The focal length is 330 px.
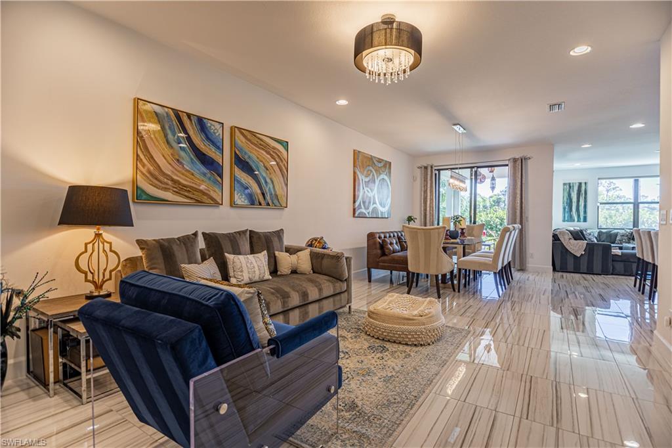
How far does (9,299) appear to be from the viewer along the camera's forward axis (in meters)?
1.96

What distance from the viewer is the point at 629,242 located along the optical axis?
7.83 meters

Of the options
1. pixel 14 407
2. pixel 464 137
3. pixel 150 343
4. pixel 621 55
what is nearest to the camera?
pixel 150 343

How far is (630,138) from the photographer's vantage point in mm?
6301

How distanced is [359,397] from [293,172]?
125 inches

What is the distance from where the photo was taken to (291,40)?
295 centimetres

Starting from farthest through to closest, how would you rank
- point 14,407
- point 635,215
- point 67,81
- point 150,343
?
point 635,215 → point 67,81 → point 14,407 → point 150,343

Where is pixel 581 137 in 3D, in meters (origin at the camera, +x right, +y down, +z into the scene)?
(4.65, -1.64, 6.29)

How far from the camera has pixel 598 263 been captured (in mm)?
6621

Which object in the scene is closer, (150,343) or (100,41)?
(150,343)

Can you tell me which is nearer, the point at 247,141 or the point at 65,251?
the point at 65,251

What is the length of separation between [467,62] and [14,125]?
3.78m

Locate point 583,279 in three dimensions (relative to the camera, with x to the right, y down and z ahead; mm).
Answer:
(4585, 1026, 6137)

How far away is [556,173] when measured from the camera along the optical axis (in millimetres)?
10367

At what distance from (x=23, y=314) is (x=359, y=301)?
128 inches

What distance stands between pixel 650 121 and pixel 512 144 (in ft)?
7.29

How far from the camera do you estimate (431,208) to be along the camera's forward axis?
8195 mm

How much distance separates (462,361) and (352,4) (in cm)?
281

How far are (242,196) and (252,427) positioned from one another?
292 centimetres

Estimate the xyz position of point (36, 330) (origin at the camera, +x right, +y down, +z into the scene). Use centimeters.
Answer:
(-204, 73, 226)

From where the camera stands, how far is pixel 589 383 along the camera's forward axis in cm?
222

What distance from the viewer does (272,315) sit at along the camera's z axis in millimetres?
2775

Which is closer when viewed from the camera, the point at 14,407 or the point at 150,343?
the point at 150,343
